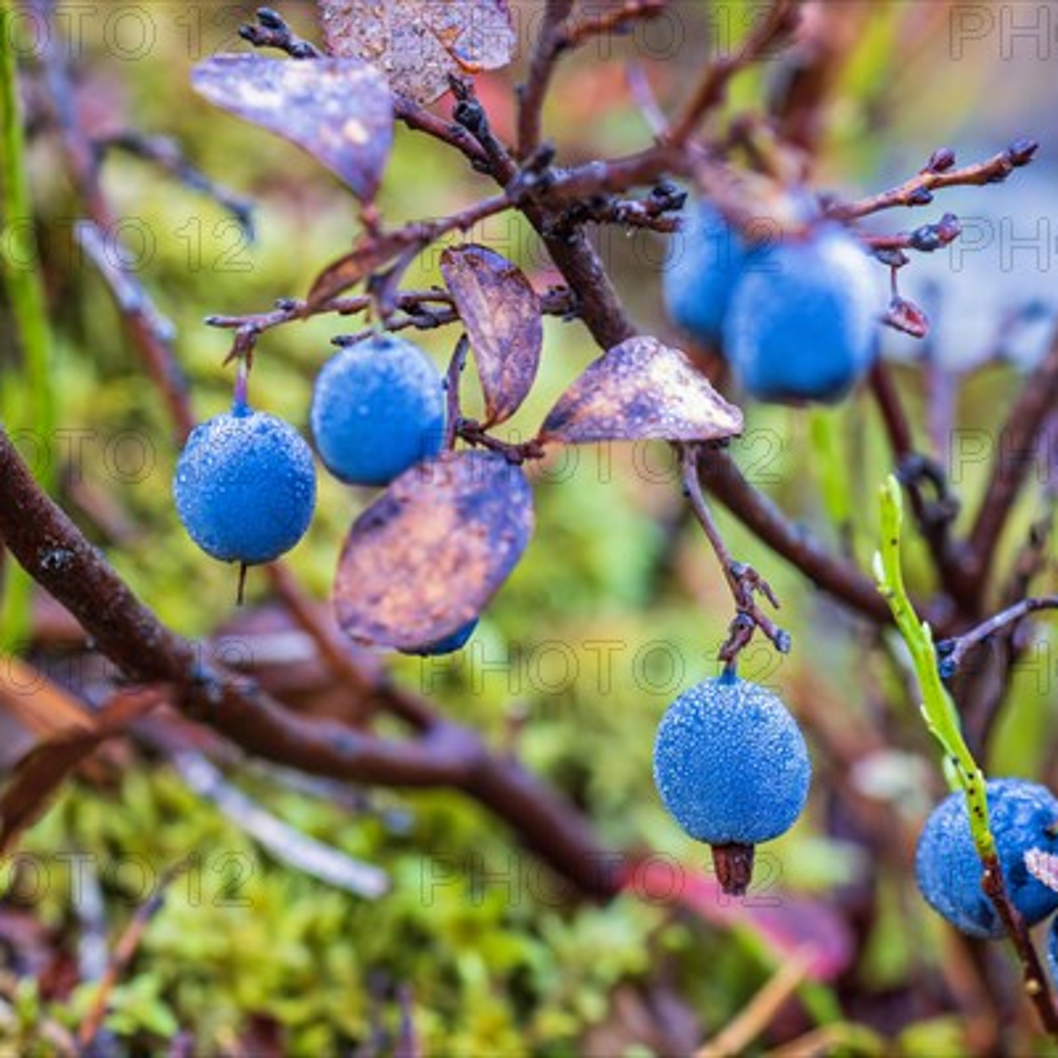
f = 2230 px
Operator: What's the biggest dimension of the berry stem seen at (733, 575)?
a) 2.3 centimetres b) 1.3 centimetres c) 7.4 centimetres d) 4.1 centimetres
Robot: b
Operator: For my lab report, what is the width of the blueberry seen at (731, 771)? Use centimeters.
Robot: 0.8 centimetres.
